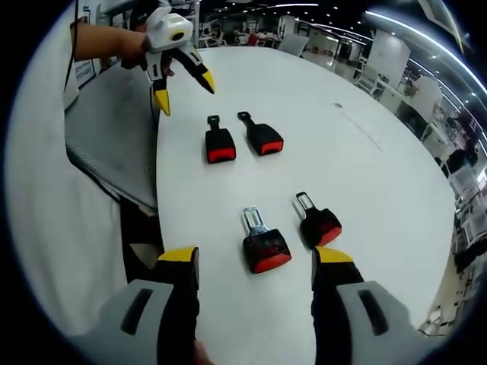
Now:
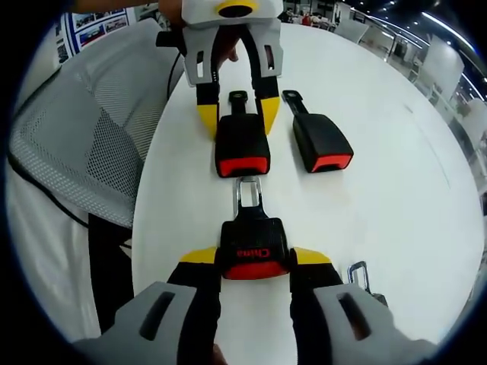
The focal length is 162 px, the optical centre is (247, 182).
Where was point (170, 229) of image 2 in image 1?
[185, 195]
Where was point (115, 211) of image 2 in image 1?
[142, 193]
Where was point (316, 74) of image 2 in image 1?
[262, 95]
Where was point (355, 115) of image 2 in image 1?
[289, 119]
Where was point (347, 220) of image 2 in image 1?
[287, 176]
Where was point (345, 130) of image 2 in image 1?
[281, 130]
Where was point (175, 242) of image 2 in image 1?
[190, 201]
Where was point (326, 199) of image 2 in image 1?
[271, 167]
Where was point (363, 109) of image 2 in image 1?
[296, 115]
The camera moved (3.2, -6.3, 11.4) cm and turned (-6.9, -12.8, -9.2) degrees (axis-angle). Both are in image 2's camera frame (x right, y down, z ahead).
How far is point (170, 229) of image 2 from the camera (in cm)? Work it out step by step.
Same point in image 1: (185, 195)
Lens distortion: too large to triangulate
Depth ≈ 13.2 cm
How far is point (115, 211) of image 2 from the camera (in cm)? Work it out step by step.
Same point in image 1: (142, 193)
Lens distortion: too large to triangulate
Depth ≈ 12.8 cm
